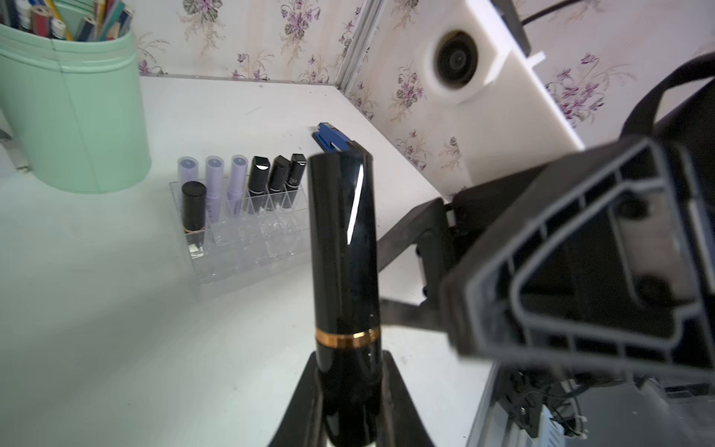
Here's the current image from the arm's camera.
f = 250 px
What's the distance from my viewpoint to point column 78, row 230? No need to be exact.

Close to 26 centimeters.

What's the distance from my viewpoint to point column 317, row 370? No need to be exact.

Close to 7 centimeters.

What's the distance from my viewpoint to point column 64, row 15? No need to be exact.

Close to 24 centimeters.

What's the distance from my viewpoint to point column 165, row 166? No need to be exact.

Close to 35 centimeters.

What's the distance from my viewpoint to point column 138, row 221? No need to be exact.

Close to 29 centimeters.

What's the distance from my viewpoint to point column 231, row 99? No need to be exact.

Close to 50 centimeters.

